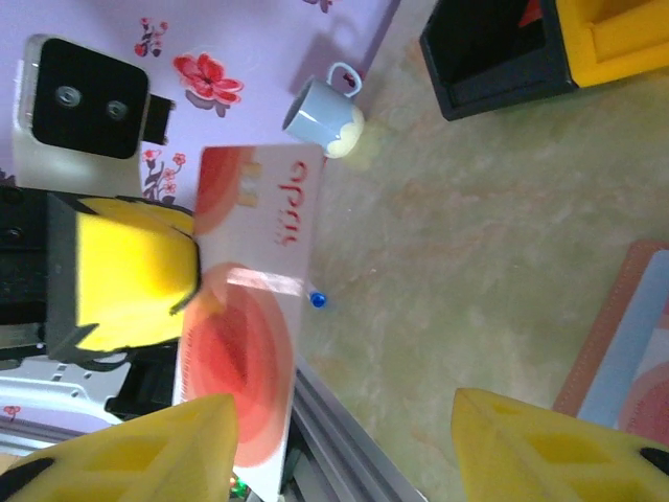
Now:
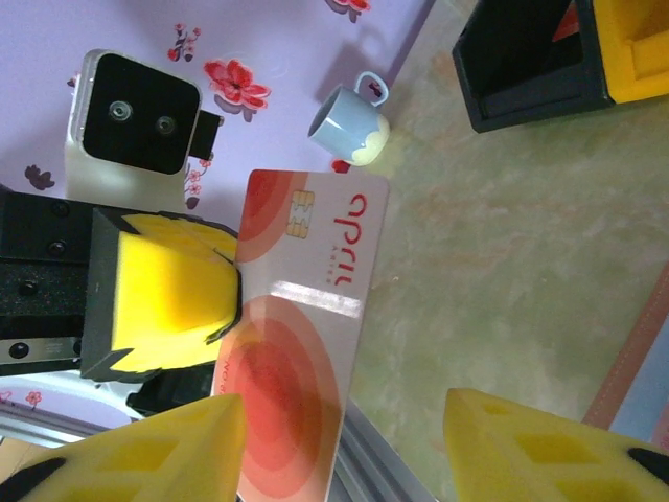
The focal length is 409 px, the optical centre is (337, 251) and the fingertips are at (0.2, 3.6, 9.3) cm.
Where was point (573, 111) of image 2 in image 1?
[540, 96]
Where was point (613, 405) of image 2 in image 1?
[582, 388]
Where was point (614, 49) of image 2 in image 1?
[575, 33]
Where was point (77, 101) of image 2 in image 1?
[22, 88]
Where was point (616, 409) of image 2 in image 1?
[585, 392]
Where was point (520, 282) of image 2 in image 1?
[492, 270]
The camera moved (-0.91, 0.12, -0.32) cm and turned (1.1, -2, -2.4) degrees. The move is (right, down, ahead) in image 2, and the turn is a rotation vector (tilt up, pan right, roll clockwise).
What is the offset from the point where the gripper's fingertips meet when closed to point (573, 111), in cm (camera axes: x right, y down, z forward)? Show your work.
In image 1: (540, 96)
Lens distortion: small, but the shift is too small to rely on once the turn is undone
Depth ~ 25.1 cm
Right of the camera ~ 14.7 cm
Down from the camera ~ -8.7 cm
Offset = (right, down, depth) - fingertips = (14.7, -8.7, 25.1) - (0.2, 3.6, 9.3) = (14.5, -12.3, 15.8) cm
Between the fingers? no
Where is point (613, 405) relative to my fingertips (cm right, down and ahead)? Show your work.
In image 1: (582, 388)
Lens distortion: small
Without the rotation = (582, 388) rotated by (-1.1, 2, 2.4) degrees = (597, 411)
Parallax in x = 597 - 613 = -16 px
Pixels from centre = 597 - 337 = 260 px
Depth = (focal length * move right - pixels from centre * move ahead) / parallax = (409 * (-0.91) - 260 * (-0.32)) / (-16) = (-372.19 - (-83.2)) / (-16) = -288.99 / (-16) = 18.1 cm
Right of the camera ~ 12.4 cm
Down from the camera ~ 6.9 cm
Offset = (right, down, depth) - fingertips = (12.4, 6.9, 18.1) - (0.2, 3.6, 9.3) = (12.2, 3.3, 8.8) cm
Between the fingers? no
